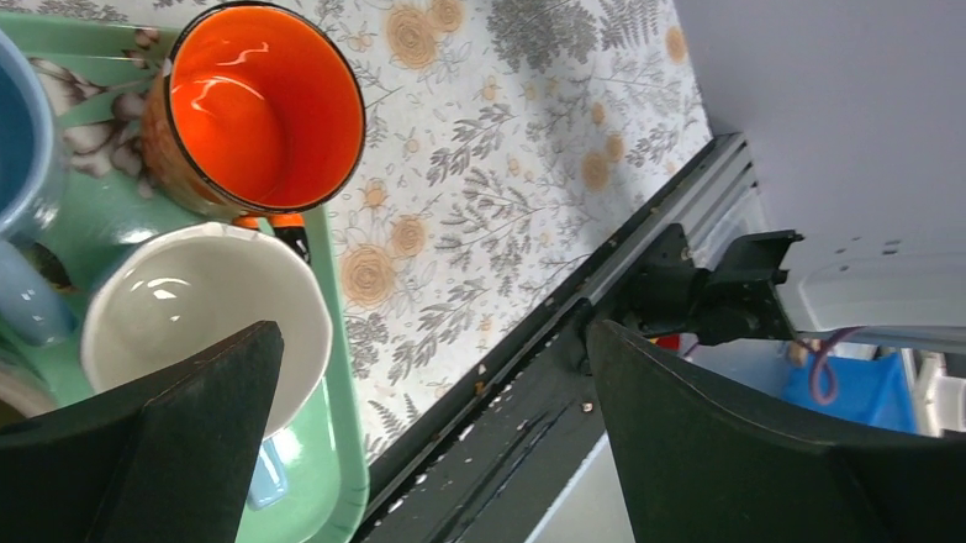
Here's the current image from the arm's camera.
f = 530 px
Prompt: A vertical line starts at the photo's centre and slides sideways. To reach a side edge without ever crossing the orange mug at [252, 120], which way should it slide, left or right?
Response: right

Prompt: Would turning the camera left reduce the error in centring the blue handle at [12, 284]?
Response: yes

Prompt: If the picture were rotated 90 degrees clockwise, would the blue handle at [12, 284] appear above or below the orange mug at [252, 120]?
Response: above

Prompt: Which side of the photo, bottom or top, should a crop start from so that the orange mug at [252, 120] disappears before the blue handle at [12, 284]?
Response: top

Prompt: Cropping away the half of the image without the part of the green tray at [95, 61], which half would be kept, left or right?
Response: left

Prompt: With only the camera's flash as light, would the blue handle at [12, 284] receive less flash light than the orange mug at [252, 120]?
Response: no

